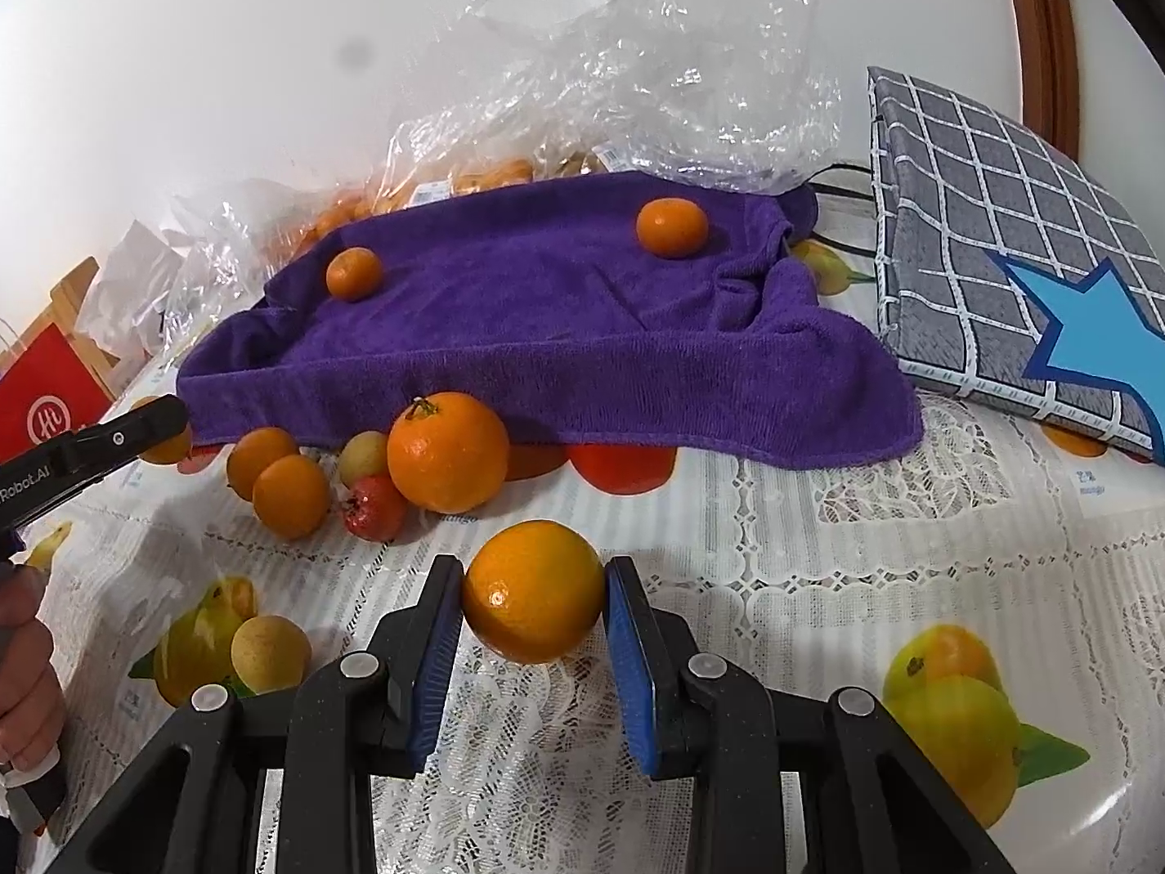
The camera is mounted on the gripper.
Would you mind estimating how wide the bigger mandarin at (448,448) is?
4.1cm.
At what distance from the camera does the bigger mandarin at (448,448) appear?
15.9cm.
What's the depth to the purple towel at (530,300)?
26.2cm.
